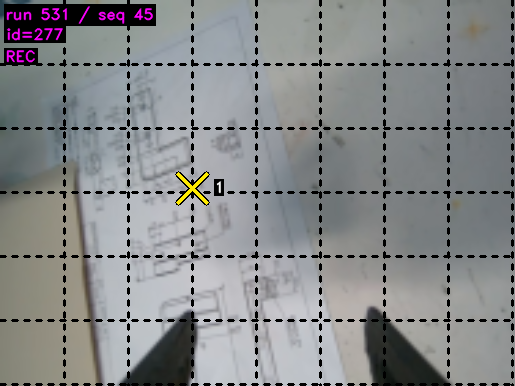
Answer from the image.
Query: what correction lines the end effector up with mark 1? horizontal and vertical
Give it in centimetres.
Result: left: 6.0; up: 1.1
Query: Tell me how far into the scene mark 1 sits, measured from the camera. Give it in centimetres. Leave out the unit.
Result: 17.1
